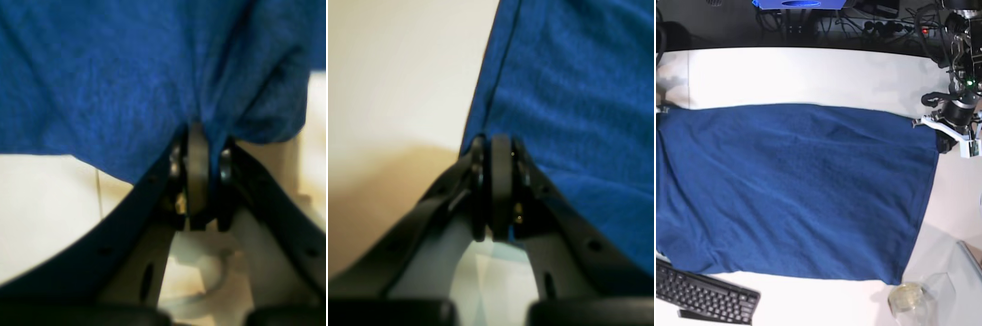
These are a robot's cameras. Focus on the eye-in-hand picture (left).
Pixel (323, 21) and the t-shirt at (52, 81): which is further from the camera? Reply in plain English.
It's the t-shirt at (52, 81).
Give me the difference in range between pixel (298, 193) and pixel (308, 288), the first being farther. Reply in plain English.
Approximately 8.3cm.
So how far away from us is pixel (169, 103) in this picture? Reply in plain English.
Approximately 12.3cm.
How much farther from the viewer is pixel (14, 70) than pixel (168, 128)? Reply in plain English.
Roughly 2.1cm.
Estimate the true distance between pixel (14, 70) and the t-shirt at (52, 81). Reply in plain English.
Roughly 2.4cm in a straight line.
the depth at pixel (320, 167)? Reply in plain English.
Looks like 12.0cm.
What is the direct line distance between pixel (308, 288) and pixel (169, 103)? Reply in plain English.
About 9.9cm apart.
